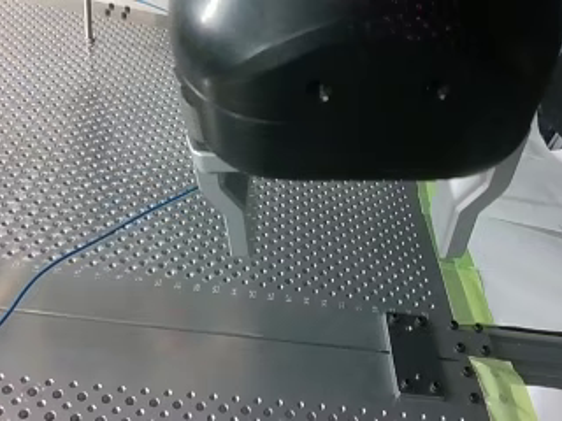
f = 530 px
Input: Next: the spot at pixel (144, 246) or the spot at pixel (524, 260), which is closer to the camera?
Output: I'd say the spot at pixel (144, 246).
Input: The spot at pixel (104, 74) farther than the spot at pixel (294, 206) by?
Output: The spot at pixel (104, 74) is farther by 14.6 centimeters.
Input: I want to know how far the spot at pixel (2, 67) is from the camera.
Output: Roughly 81.3 centimeters.
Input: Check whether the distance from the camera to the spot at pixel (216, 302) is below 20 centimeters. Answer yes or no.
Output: no
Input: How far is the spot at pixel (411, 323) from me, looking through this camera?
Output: 58.7 centimeters.
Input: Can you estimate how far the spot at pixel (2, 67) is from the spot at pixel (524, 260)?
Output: Looks like 80.1 centimeters.
